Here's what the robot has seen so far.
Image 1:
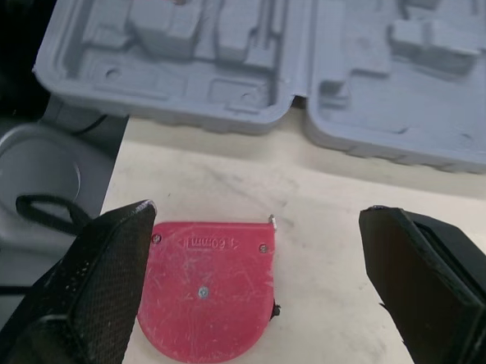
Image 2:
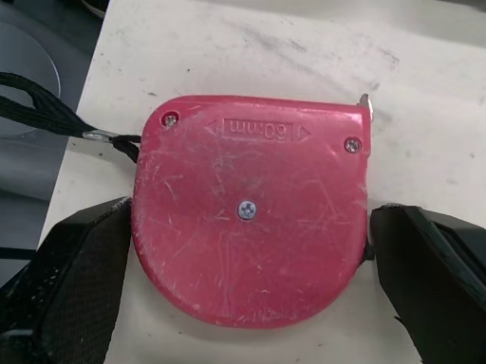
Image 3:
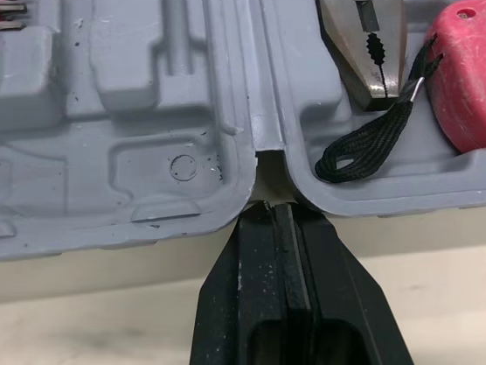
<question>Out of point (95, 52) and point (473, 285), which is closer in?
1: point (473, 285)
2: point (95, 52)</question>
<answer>2</answer>
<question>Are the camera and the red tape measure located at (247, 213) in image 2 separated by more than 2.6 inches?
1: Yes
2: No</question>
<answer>1</answer>
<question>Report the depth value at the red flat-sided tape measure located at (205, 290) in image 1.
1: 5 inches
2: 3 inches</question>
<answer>1</answer>
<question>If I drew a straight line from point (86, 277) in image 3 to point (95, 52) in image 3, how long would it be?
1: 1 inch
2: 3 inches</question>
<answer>2</answer>
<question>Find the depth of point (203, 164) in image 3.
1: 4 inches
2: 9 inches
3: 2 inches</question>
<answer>1</answer>
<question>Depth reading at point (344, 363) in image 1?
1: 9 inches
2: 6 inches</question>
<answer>2</answer>
